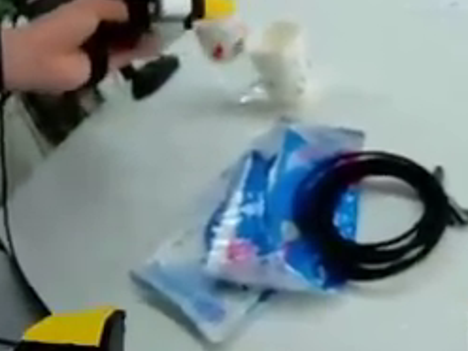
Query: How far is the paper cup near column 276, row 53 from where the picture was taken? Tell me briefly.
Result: 40 cm or so.
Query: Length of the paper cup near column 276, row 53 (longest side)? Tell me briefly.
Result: I'd guess 9 cm.
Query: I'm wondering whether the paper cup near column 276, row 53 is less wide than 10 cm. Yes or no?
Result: Yes
